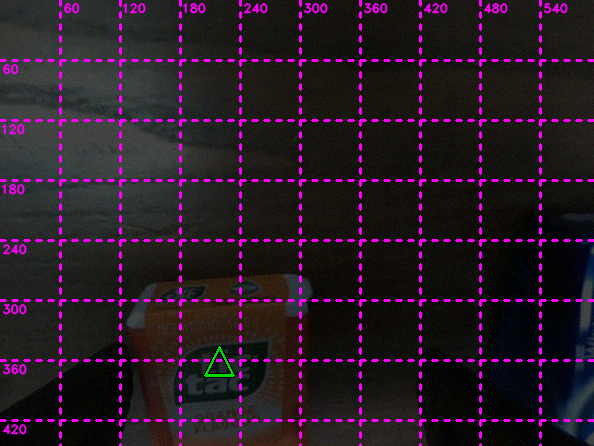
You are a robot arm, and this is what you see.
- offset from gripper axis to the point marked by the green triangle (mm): 9 to the left, 12 up
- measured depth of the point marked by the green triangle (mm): 84
